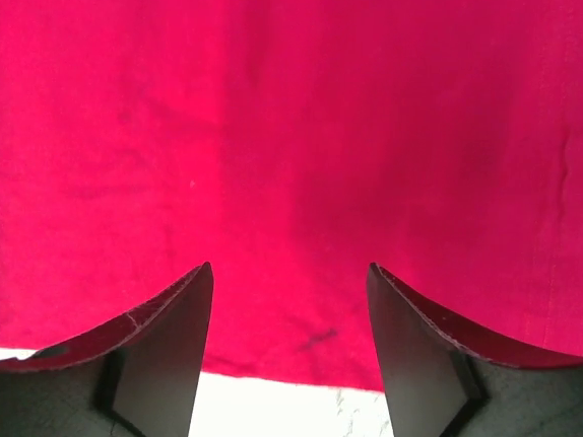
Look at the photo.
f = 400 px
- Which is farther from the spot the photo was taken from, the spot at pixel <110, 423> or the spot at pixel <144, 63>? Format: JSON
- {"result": "spot at pixel <144, 63>"}
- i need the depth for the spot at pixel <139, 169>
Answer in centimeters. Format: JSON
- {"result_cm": 20.7}
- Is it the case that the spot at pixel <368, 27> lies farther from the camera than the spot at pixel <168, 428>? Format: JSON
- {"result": true}
